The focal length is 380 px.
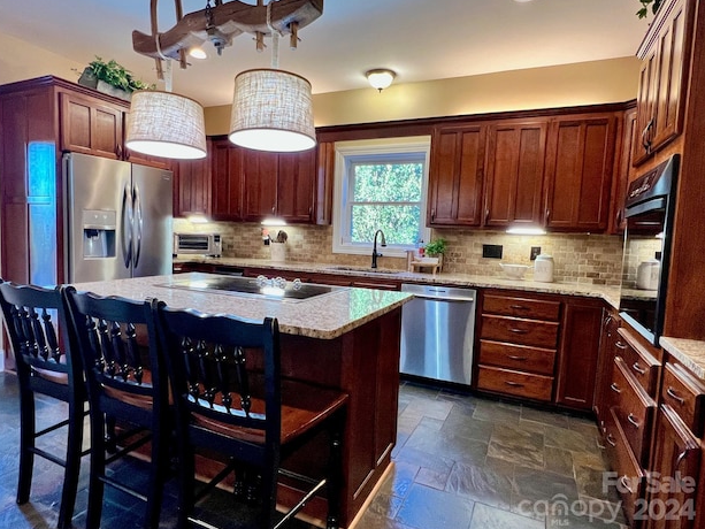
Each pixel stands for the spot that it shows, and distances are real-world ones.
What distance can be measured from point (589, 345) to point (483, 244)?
50.3 inches

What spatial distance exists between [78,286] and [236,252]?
286cm

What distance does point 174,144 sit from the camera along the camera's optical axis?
5.91ft

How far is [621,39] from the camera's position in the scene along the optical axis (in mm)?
2917

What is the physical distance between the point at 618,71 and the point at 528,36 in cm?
94

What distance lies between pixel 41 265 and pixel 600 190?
14.8 ft

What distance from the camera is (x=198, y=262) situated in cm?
439

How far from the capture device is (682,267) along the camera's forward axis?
1452 millimetres

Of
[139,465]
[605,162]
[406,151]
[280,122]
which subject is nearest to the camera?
[280,122]

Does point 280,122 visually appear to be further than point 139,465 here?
No

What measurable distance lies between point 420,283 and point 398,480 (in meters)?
1.63

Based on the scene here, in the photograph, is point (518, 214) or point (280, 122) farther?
point (518, 214)

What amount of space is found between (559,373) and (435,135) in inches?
89.4

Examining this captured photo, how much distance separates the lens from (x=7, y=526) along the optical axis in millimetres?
1623

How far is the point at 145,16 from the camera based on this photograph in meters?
2.90

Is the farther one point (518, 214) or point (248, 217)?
point (248, 217)

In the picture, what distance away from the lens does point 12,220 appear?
10.5 feet

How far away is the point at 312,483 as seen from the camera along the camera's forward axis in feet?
5.39

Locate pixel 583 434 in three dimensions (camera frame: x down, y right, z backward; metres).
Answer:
(1.16, 1.58, -2.61)

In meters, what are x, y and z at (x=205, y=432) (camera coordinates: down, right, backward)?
(0.57, -0.50, -1.29)

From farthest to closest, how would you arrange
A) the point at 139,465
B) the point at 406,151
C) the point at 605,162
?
1. the point at 406,151
2. the point at 605,162
3. the point at 139,465

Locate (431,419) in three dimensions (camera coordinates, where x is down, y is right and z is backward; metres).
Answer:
(1.12, 0.57, -2.75)

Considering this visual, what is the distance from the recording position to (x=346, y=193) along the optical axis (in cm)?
429
